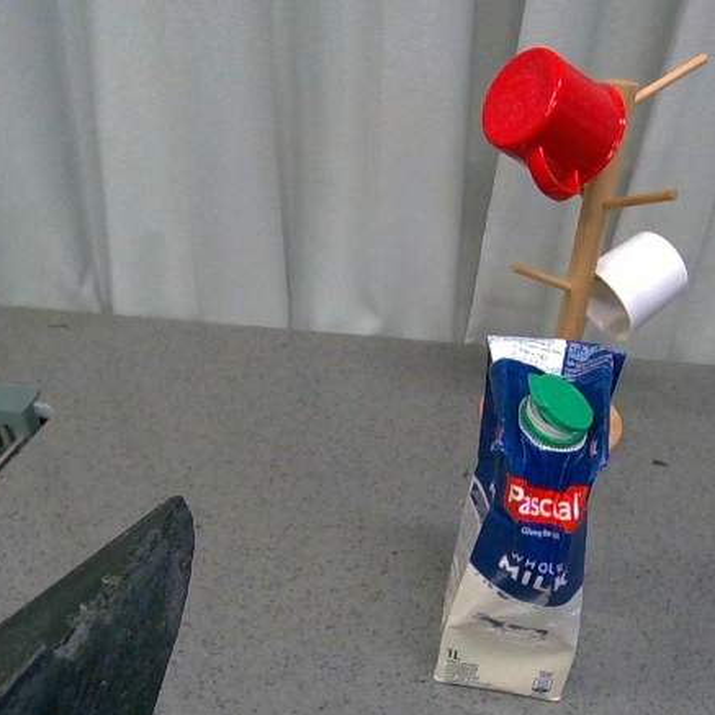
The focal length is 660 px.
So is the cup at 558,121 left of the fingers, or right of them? Right
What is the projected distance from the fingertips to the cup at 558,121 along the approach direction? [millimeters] 353 millimeters
